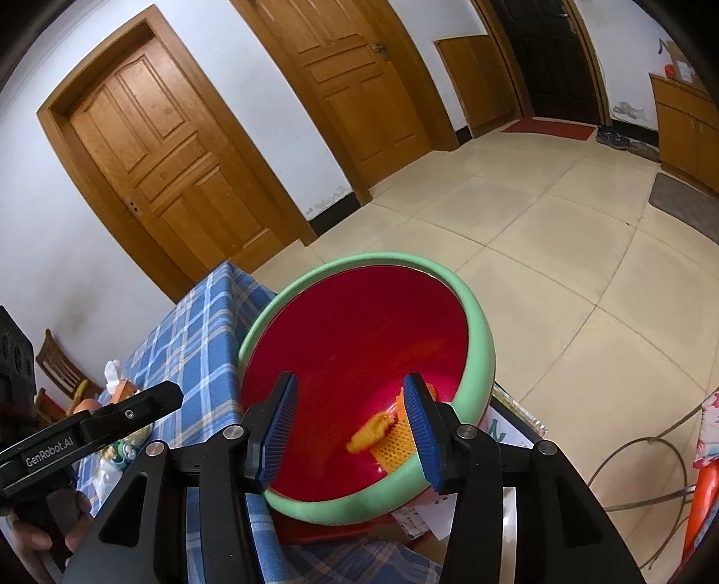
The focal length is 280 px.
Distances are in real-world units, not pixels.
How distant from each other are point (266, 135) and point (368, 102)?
824 mm

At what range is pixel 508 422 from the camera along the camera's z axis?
30.8 centimetres

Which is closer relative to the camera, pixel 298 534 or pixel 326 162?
pixel 298 534

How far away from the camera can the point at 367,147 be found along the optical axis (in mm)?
1742

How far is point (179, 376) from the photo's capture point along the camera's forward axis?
0.273 m

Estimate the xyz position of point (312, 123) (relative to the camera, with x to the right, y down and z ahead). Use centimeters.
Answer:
(-23.9, -106.2, 133.9)

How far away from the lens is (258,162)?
1335 millimetres

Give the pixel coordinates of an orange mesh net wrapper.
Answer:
[391,438]

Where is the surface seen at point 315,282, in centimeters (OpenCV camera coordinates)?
(-4.1, -2.7, 29.9)

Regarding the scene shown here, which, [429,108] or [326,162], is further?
[429,108]

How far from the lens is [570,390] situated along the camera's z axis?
499 millimetres

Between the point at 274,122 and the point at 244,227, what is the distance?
71.7 cm

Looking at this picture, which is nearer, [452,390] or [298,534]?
[298,534]

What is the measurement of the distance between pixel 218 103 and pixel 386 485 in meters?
1.685

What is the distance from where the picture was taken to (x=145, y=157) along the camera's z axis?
1165mm

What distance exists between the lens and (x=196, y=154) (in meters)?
1.315

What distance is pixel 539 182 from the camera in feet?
3.523

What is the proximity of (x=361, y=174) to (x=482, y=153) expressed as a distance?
2.880ft
